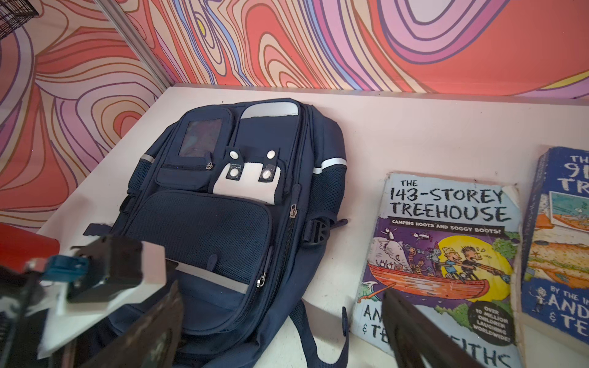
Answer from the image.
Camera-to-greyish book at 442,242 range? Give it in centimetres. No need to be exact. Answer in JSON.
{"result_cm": 24}
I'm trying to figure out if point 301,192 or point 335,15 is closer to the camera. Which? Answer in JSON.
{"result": "point 301,192"}
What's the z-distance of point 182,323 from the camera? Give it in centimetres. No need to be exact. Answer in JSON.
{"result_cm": 9}
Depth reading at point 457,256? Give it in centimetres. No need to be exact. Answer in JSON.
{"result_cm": 23}
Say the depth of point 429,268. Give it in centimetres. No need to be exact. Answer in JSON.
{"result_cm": 23}
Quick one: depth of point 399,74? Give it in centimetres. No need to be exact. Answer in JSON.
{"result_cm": 40}
